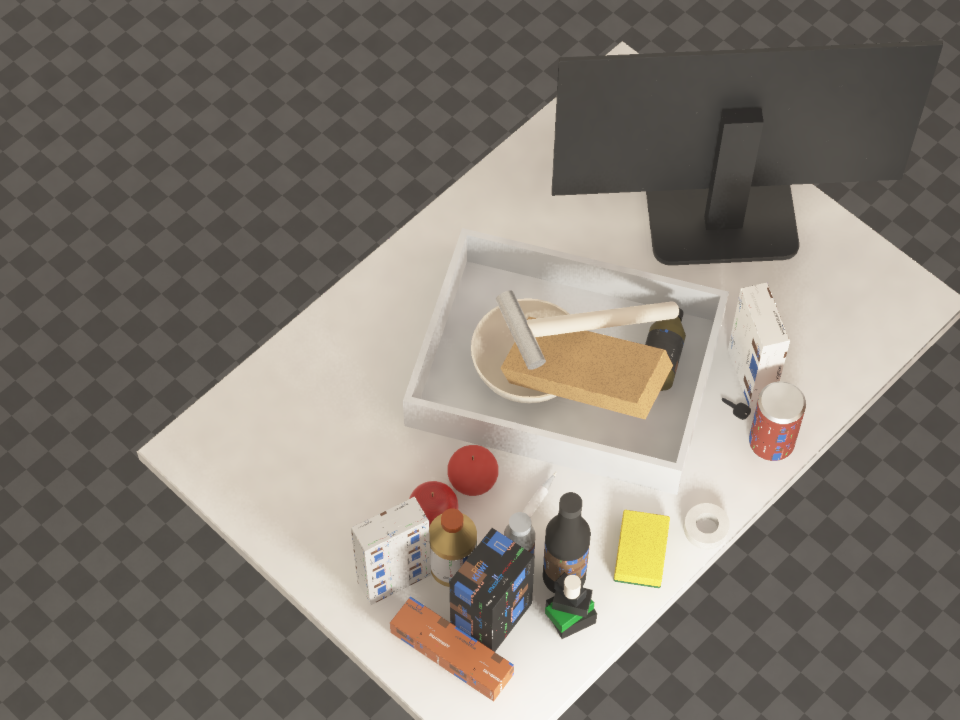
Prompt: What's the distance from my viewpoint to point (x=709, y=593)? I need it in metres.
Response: 3.84

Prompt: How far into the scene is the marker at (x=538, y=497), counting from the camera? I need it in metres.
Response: 2.96

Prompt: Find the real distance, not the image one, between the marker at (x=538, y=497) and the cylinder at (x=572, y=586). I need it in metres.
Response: 0.23

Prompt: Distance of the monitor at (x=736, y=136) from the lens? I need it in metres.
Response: 2.97

